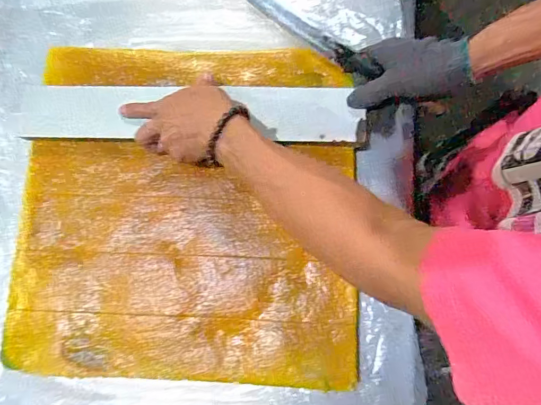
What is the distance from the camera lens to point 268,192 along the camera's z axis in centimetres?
33.8

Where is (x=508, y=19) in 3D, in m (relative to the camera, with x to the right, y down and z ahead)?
(0.240, -0.186, 0.392)

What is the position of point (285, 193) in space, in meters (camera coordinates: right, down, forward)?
(0.012, -0.008, 0.333)

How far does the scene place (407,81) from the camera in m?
0.46

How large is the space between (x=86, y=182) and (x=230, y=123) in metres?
0.24

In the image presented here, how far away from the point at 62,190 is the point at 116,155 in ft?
0.28

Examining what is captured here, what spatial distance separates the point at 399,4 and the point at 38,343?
2.123 feet

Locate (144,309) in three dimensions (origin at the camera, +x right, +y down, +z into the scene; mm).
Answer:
(-155, 131, 473)

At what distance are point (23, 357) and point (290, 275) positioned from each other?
335mm

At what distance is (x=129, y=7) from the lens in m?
0.57

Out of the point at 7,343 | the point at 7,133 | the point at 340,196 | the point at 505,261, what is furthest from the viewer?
the point at 7,133

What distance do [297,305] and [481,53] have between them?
0.34m

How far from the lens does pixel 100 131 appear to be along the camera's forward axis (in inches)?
19.49

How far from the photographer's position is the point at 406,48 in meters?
0.45

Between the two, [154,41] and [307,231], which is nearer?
[307,231]

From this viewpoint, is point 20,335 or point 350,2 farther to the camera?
point 350,2

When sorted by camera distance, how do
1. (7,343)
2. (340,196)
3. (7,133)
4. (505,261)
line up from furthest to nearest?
(7,133) → (7,343) → (340,196) → (505,261)

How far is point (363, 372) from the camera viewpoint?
18.92 inches

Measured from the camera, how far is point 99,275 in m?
0.48

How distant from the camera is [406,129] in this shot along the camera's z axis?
518mm

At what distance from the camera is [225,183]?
49.9 cm

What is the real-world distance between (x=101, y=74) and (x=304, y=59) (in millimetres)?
281
